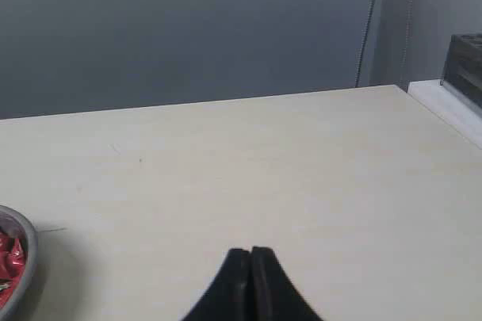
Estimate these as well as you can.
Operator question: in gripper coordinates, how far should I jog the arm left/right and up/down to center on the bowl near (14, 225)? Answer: left by 218 millimeters, down by 103 millimeters
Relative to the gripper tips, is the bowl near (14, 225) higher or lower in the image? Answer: higher
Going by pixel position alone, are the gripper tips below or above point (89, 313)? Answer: above
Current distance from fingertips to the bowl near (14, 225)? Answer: 330 millimeters
